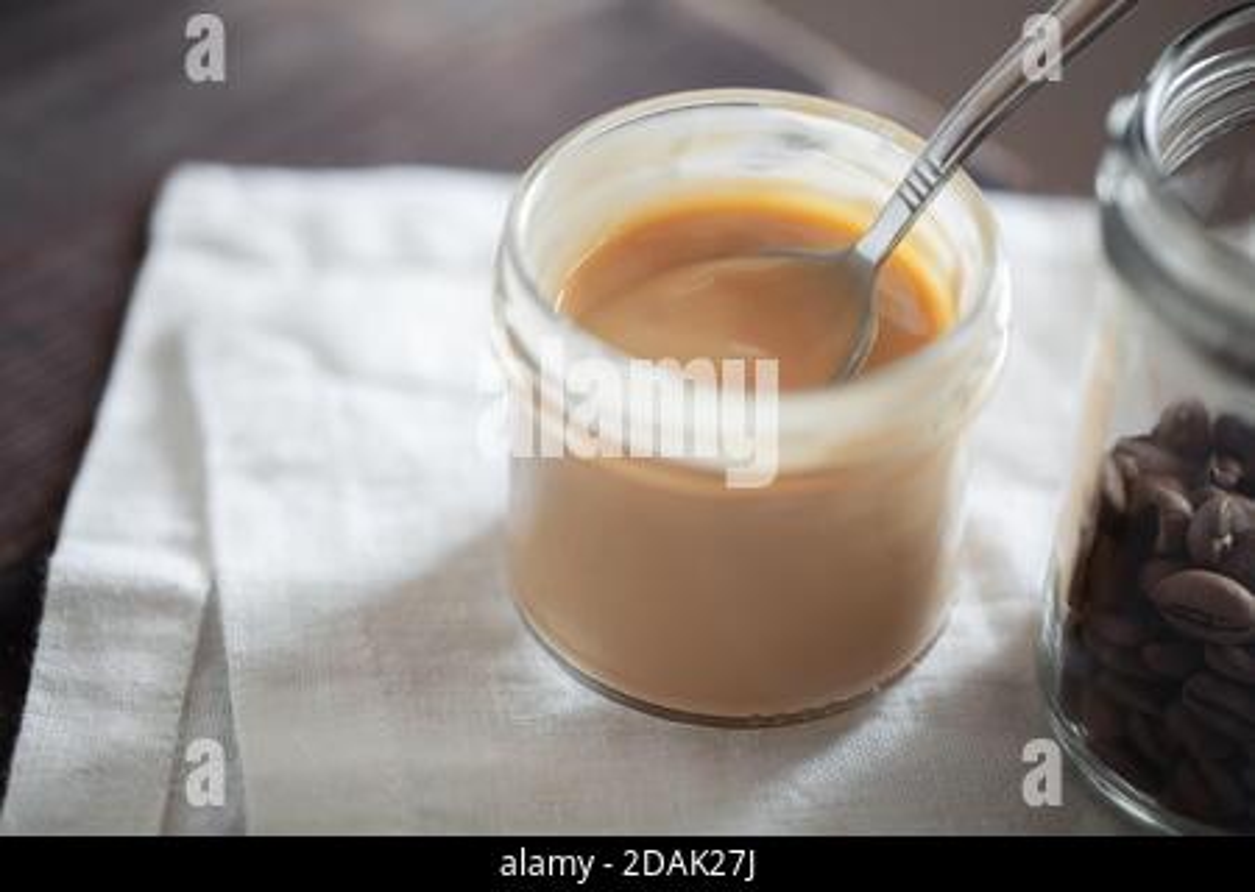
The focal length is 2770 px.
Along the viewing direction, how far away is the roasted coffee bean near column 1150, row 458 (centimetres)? 35.7
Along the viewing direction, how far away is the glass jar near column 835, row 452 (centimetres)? 34.5
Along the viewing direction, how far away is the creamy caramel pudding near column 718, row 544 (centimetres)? 35.3
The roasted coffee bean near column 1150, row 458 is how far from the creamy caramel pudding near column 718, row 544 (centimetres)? 5.7
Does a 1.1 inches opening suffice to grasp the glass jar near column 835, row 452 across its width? No.
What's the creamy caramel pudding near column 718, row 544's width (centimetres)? 5.8
